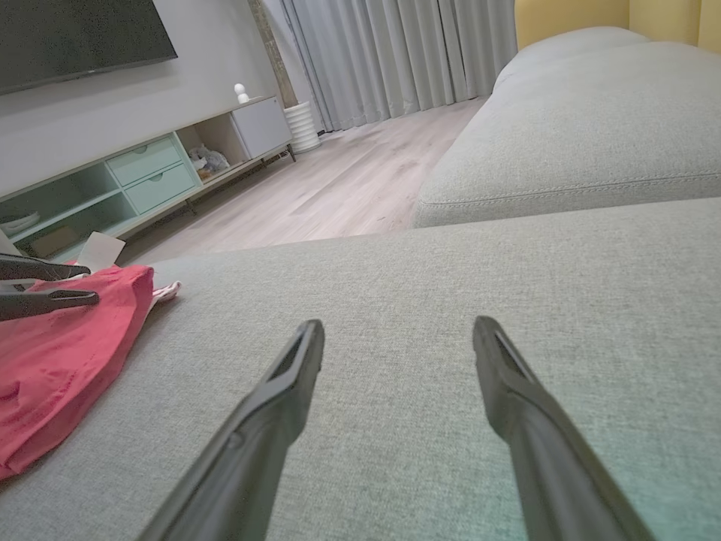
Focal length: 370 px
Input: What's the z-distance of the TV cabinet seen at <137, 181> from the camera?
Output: Looks like 201.8 centimetres.
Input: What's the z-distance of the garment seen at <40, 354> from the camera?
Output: Looks like 25.1 centimetres.
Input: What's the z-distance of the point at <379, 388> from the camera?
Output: Looks like 16.7 centimetres.
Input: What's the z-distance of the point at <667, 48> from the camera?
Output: Looks like 85.7 centimetres.
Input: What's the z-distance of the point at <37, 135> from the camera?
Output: Looks like 195.0 centimetres.
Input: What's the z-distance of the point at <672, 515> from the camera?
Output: Looks like 8.9 centimetres.
